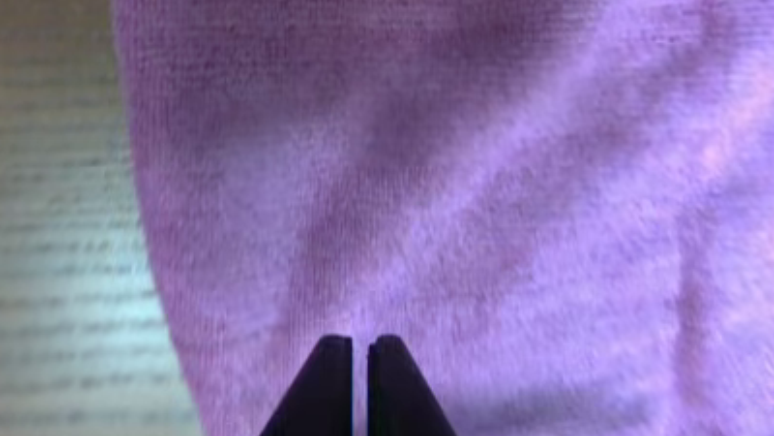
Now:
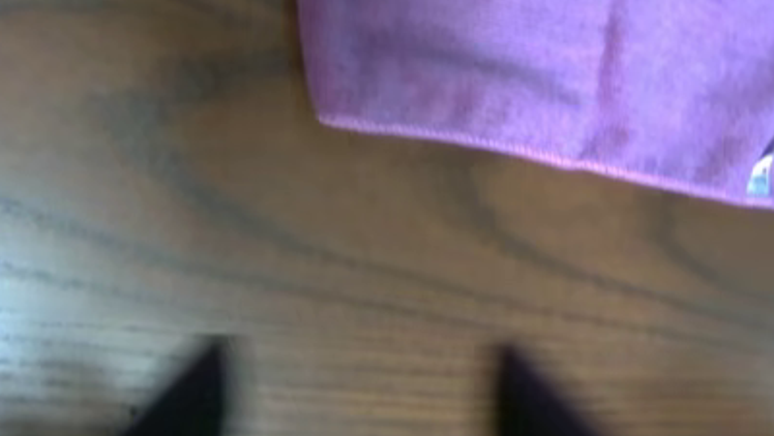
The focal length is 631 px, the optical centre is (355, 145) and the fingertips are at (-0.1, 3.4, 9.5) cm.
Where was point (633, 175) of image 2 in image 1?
out of view
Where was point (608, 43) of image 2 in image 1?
[684, 322]
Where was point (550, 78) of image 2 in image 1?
[597, 394]
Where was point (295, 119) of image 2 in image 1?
out of view
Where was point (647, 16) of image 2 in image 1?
[743, 272]
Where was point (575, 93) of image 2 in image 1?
[640, 403]
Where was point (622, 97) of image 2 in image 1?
[714, 393]
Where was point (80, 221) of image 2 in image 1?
out of view
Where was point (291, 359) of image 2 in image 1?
out of view
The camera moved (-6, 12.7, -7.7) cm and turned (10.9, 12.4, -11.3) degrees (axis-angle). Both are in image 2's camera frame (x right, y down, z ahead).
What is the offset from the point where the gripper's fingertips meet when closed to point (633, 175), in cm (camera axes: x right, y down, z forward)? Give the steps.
In image 1: out of view, so can't triangulate
Depth by eye ≈ 24.3 cm
Right of the camera = (x − centre x) × depth / focal length = (633 − 355) × 24.3 / 631 = 10.7 cm
Down from the camera = (y − centre y) × depth / focal length = (175 − 145) × 24.3 / 631 = 1.2 cm
Offset = (right, down, depth) − fingertips = (10.7, 1.2, 24.3) − (-0.1, 3.4, 9.5) = (10.8, -2.2, 14.8) cm
Between the fingers? no
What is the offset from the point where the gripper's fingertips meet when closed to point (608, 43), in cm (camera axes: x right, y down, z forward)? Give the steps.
In image 1: (684, 322)
Lens distortion: small
Corrected for the turn = (684, 322) rotated by (-10.9, -12.4, 11.3) degrees = (494, 489)
Parallax in y = 489 − 43 = 446 px
Pixels from centre = 489 − 145 = 344 px
Depth = (focal length × move down − pixels from centre × move ahead) / parallax = (631 × 12.7 − 344 × (-7.7)) / 446 = (8013.7 − (-2648.8)) / 446 = 10662.5 / 446 = 23.9 cm
Right of the camera = (x − centre x) × depth / focal length = (608 − 355) × 23.9 / 631 = 9.6 cm
Down from the camera = (y − centre y) × depth / focal length = (43 − 145) × 23.9 / 631 = -3.9 cm
Offset = (right, down, depth) − fingertips = (9.6, -3.9, 23.9) − (-0.1, 3.4, 9.5) = (9.7, -7.3, 14.4) cm
Between the fingers? no
